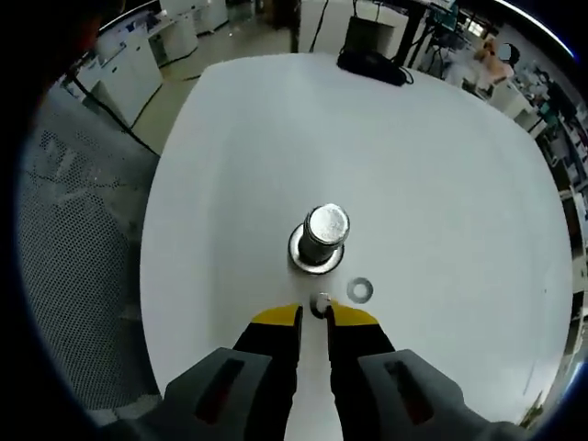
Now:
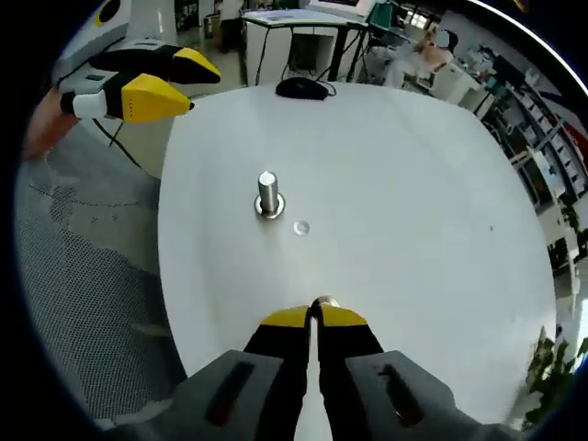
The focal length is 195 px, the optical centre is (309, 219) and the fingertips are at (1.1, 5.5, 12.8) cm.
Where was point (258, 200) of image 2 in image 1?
[296, 239]
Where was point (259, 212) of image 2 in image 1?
[294, 255]
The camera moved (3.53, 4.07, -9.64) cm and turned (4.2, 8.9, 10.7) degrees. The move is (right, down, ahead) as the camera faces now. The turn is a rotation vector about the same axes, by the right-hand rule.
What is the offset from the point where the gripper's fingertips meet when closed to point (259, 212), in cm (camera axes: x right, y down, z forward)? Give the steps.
In image 1: (294, 255)
Lens distortion: small
With the camera's turn undone = (294, 255) rotated by (-4.2, -8.9, -10.7) degrees = (271, 276)
Disparity in y = 276 - 212 = 64 px
Pixels from centre = 276 - 219 = 57 px
Depth = (focal length * move down - pixels from centre * move ahead) / disparity = (195 * 4.07 - 57 * (-9.64)) / 64 = (793.65 - (-549.48)) / 64 = 1343.13 / 64 = 21.0 cm
Right of the camera ~ -5.5 cm
Down from the camera ~ -0.7 cm
From the fingertips = (right, down, depth) - fingertips = (-5.5, -0.7, 21.0) - (1.1, 5.5, 12.8) = (-6.6, -6.2, 8.2) cm
Between the fingers? no
